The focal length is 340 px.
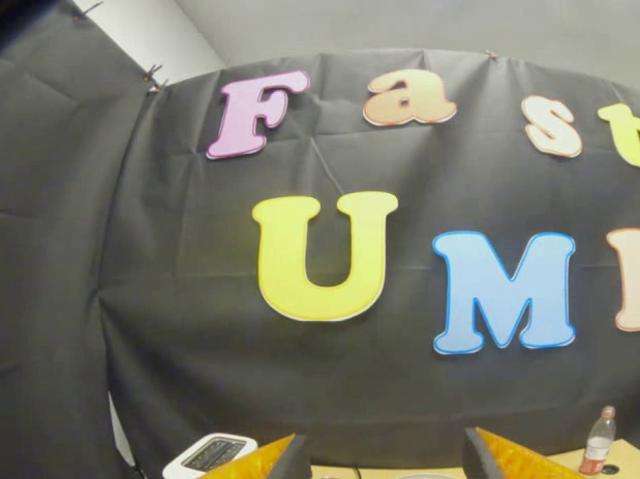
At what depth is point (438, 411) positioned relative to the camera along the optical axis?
63.8 centimetres

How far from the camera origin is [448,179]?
795mm

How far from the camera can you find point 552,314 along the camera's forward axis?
633 millimetres

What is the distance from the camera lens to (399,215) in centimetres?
79.4

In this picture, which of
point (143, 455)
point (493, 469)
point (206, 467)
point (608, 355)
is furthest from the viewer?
point (143, 455)

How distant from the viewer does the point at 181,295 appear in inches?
33.07

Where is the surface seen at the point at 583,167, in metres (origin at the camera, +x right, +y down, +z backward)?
(0.742, -0.284, -0.723)

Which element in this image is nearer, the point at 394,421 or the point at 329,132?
the point at 394,421

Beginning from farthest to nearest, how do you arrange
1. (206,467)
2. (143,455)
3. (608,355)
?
(143,455)
(608,355)
(206,467)

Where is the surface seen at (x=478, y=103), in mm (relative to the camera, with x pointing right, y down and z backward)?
(442, -489, -839)

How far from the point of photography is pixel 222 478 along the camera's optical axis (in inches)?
3.47

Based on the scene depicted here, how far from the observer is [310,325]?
0.75 m

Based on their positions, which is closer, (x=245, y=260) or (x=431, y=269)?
(x=431, y=269)

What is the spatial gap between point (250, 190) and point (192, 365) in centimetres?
55.8

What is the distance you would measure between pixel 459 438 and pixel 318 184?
2.693 feet

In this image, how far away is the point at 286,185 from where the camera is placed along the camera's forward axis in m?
0.88

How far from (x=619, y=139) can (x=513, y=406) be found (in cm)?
103.3

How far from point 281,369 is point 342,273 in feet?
1.00

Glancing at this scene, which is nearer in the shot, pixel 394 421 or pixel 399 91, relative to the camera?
pixel 394 421

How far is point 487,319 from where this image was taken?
672 millimetres

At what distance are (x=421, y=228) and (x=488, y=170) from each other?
0.27 metres

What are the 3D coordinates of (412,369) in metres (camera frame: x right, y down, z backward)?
(0.206, 0.336, -0.681)

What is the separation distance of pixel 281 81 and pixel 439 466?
1.39 meters
